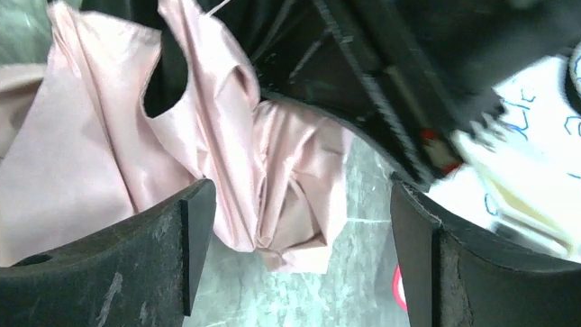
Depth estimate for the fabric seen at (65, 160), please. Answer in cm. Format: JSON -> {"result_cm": 14.1}
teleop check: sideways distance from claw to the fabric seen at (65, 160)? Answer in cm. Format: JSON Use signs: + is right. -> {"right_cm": -8.6}
